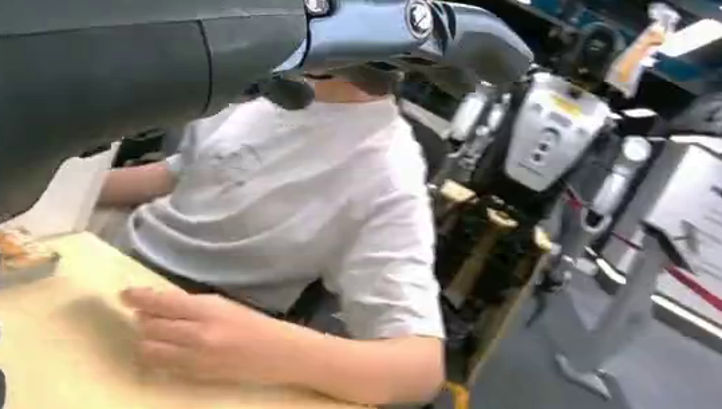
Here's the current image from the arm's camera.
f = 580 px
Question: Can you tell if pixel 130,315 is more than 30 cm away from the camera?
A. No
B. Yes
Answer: B

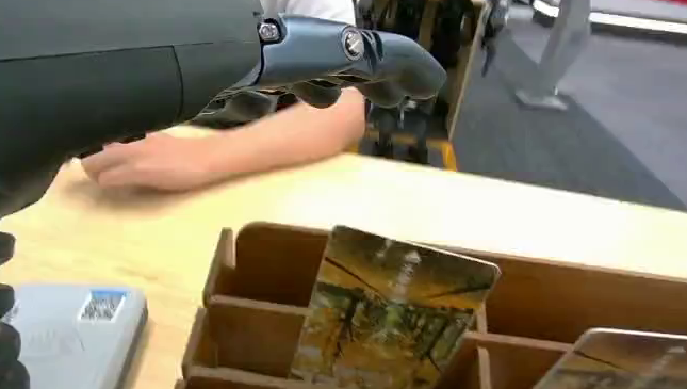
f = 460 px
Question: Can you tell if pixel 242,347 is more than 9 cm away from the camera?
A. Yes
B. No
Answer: A

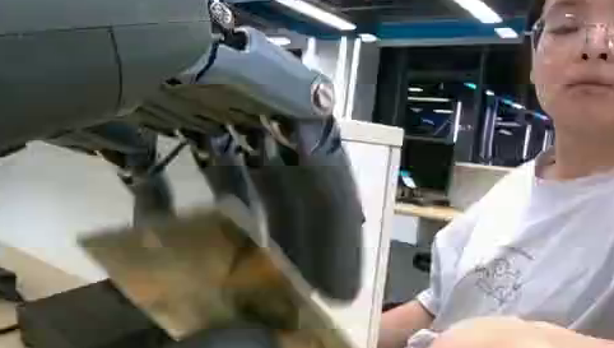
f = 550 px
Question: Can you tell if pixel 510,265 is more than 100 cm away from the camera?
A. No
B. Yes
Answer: A

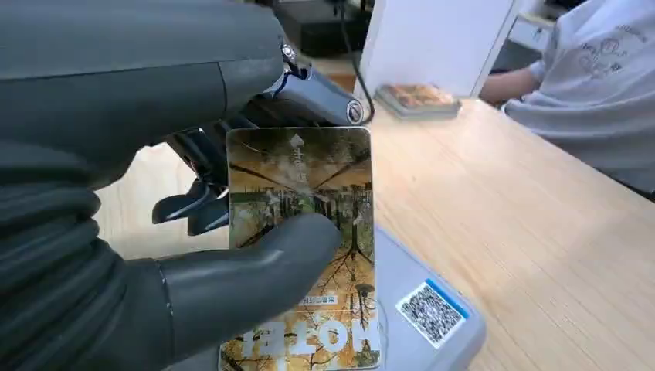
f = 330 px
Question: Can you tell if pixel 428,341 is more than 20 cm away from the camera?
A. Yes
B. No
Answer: B

